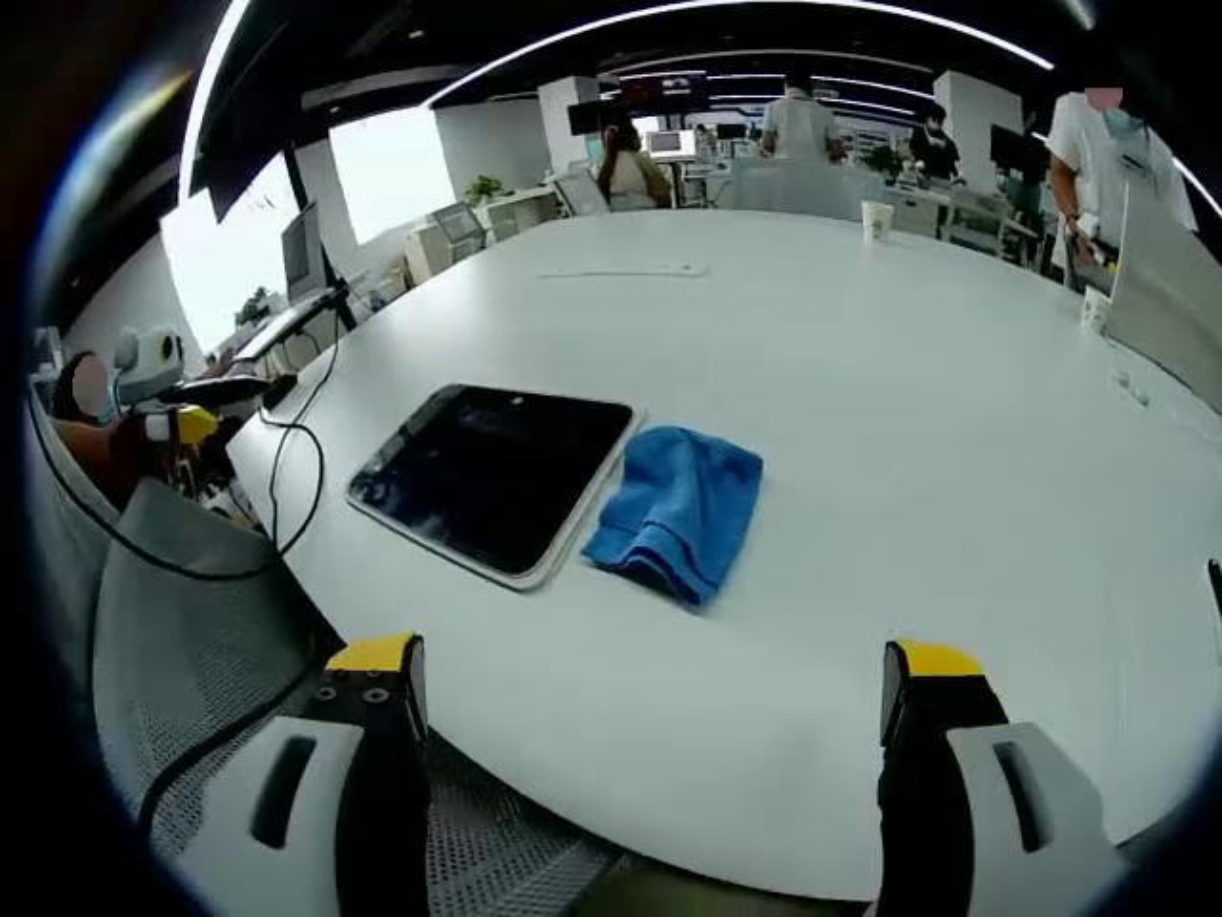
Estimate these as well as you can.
The width of the blue cleaning cloth at column 673, row 530 is three inches.
